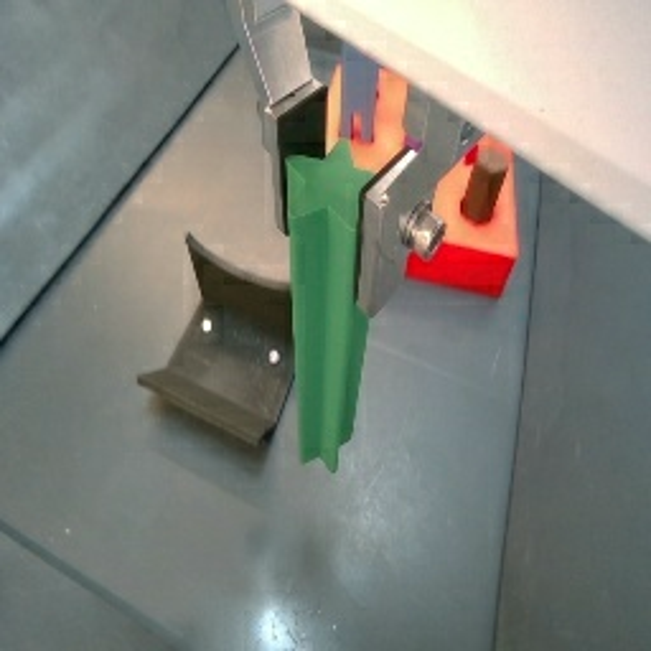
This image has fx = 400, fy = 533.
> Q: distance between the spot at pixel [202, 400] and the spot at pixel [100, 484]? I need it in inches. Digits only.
4.1
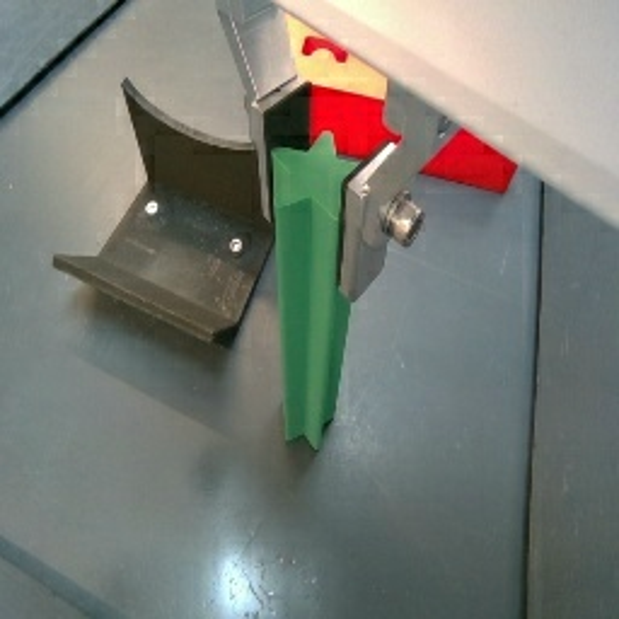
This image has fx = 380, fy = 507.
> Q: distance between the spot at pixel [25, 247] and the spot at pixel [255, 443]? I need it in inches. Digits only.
8.8
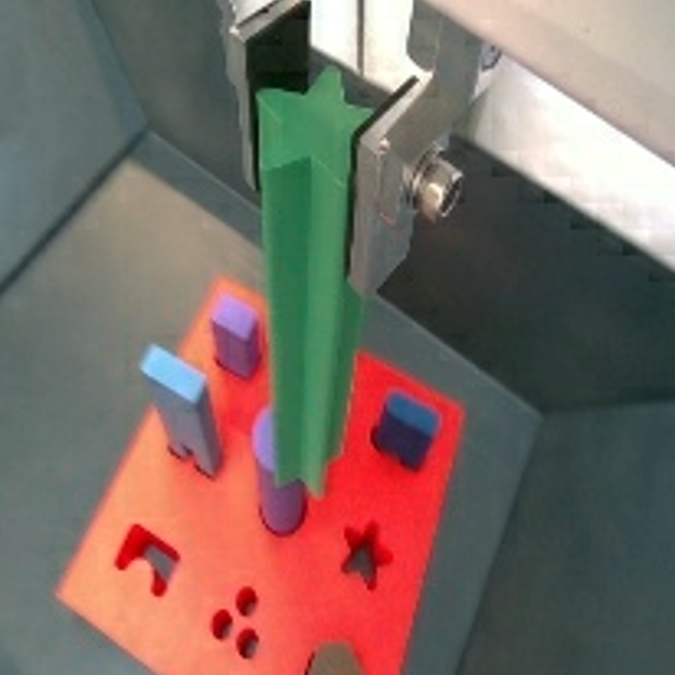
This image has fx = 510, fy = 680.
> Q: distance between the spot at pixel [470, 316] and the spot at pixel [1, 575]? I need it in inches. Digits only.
16.9
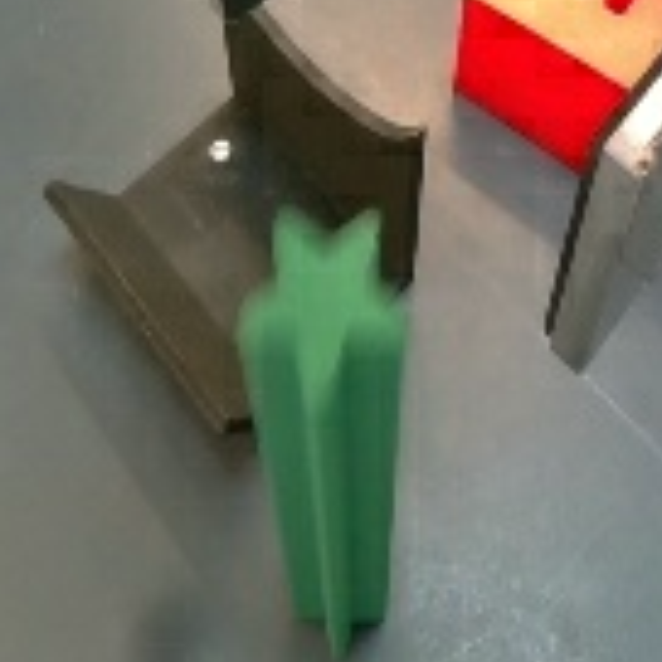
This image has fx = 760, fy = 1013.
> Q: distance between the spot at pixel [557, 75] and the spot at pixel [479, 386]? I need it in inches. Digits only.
4.5
